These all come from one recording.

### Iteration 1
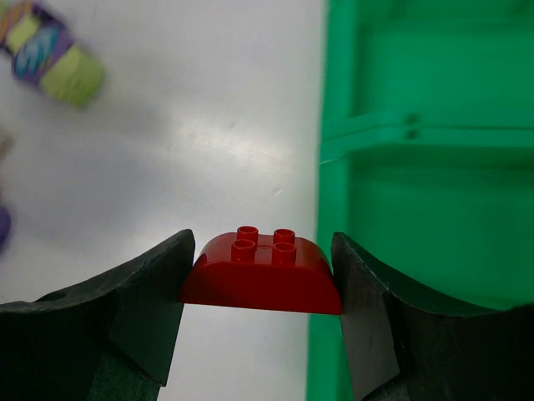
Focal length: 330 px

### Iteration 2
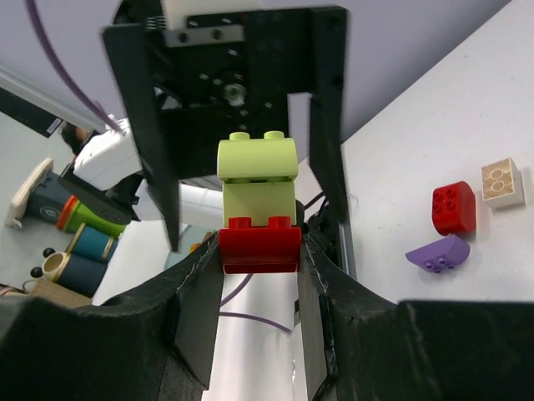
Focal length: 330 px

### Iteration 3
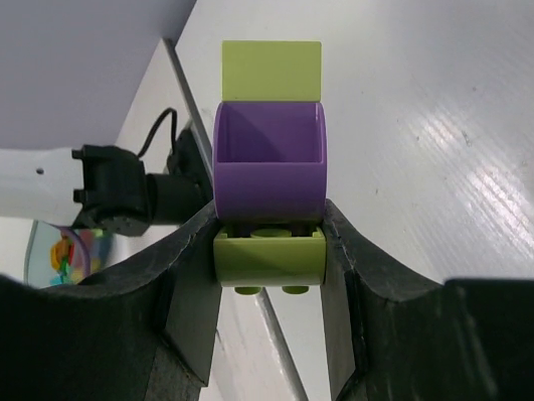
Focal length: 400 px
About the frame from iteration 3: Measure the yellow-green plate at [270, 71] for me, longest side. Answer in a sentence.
The longest visible dimension of the yellow-green plate at [270, 71] is 1.2 inches.
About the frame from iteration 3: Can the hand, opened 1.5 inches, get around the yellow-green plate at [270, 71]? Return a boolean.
true
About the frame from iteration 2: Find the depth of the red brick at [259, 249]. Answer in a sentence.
The range from the camera to the red brick at [259, 249] is 5.0 inches.
